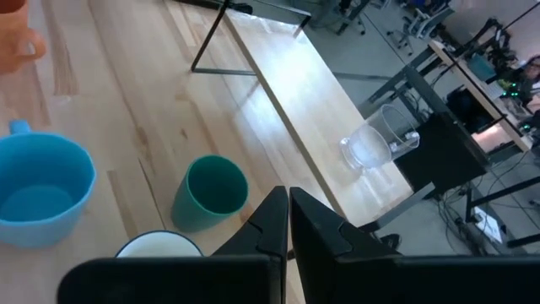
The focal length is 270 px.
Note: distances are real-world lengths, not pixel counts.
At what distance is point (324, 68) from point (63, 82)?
43.6 centimetres

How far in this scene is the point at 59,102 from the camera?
37.3 centimetres

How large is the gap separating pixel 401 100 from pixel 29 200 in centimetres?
344.8

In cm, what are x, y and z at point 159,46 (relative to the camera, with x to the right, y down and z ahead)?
(-21.4, -20.5, 53.8)

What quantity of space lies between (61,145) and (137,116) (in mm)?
173

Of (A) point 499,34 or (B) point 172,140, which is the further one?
(A) point 499,34

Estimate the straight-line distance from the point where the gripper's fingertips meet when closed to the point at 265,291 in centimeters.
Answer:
7.4

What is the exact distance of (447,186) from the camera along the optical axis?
2426mm

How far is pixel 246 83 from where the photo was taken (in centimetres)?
62.8

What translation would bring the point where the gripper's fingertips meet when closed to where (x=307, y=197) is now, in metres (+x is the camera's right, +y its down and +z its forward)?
(0.003, -0.002, -0.014)

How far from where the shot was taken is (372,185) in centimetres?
41.3

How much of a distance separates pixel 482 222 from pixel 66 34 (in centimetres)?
353.2

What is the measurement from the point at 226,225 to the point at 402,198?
281 millimetres

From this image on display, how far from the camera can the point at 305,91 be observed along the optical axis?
0.45 meters

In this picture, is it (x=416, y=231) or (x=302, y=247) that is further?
(x=416, y=231)

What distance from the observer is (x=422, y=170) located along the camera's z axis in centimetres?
255.4

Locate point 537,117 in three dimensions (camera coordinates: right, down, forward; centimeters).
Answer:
(239.0, -28.6, 241.6)

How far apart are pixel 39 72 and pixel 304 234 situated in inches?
18.27

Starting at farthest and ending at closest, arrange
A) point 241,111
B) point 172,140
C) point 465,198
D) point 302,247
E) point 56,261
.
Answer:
point 465,198
point 241,111
point 172,140
point 56,261
point 302,247

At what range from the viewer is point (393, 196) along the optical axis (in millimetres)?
428

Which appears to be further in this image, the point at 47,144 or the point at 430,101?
the point at 430,101

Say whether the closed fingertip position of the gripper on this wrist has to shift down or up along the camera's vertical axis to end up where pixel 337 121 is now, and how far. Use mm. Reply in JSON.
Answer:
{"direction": "up", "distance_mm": 67}

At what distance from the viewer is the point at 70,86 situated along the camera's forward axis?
0.39 metres

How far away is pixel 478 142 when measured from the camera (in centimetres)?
283.9

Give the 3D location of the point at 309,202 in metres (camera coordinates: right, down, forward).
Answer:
(0.013, 0.017, 0.090)

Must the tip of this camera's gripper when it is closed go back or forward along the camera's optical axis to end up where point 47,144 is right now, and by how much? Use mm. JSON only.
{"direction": "forward", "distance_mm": 151}

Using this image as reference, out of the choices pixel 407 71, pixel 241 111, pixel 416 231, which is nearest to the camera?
pixel 241 111
